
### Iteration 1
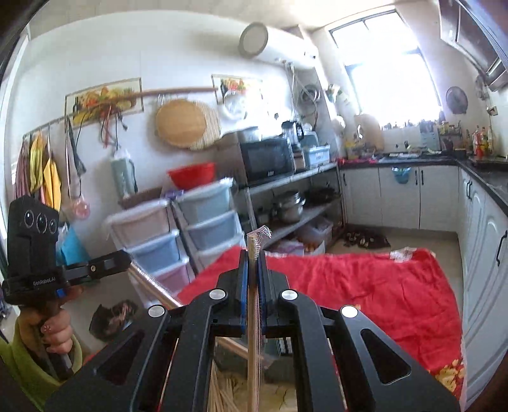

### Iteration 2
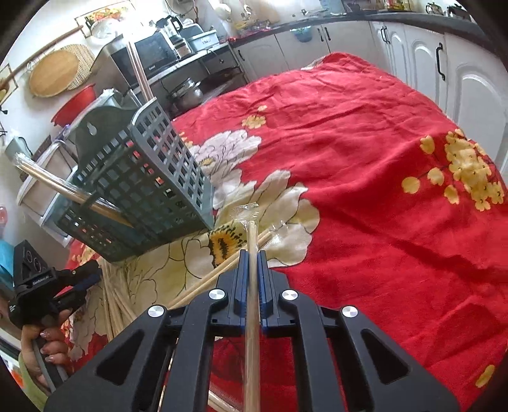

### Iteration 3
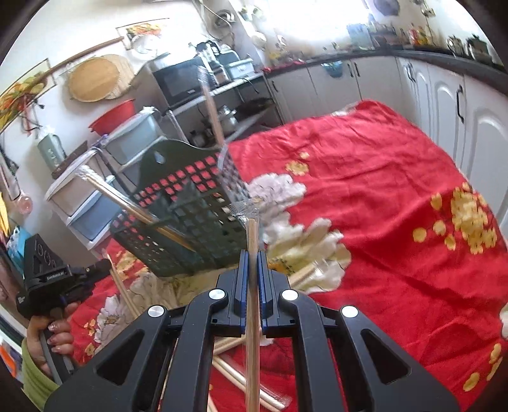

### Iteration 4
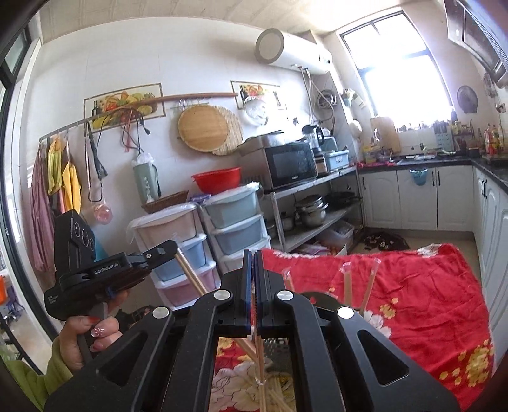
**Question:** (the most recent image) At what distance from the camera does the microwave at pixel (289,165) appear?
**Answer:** 1.21 meters.

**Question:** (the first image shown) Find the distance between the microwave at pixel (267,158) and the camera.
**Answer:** 1.21 meters.

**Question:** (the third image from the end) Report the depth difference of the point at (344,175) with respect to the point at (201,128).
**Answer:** -0.19 meters.

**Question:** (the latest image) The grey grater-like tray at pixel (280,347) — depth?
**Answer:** 0.24 meters.

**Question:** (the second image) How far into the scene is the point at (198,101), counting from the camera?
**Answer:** 1.15 meters.

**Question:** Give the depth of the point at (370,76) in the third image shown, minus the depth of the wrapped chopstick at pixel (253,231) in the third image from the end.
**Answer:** 0.97 meters.

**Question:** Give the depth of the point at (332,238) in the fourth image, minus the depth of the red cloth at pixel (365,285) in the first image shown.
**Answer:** 1.09 meters.

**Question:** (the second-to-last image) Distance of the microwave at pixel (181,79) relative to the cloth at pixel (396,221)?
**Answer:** 1.23 meters.

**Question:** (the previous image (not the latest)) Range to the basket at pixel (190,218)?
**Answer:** 0.19 meters.

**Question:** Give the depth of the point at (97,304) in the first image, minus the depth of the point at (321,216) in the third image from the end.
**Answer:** 0.69 meters.

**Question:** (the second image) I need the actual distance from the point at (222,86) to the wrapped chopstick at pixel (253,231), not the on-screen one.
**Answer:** 1.60 meters.

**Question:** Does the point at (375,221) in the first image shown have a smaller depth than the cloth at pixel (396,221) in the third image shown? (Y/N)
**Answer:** N.

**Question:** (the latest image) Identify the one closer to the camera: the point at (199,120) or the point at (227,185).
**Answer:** The point at (227,185).

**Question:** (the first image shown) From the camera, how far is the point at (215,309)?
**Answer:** 0.07 meters.

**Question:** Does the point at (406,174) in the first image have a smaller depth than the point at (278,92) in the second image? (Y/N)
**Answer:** N.

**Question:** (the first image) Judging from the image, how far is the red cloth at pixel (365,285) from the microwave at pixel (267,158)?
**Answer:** 0.98 meters.

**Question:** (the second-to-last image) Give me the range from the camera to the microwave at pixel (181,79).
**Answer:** 0.91 meters.

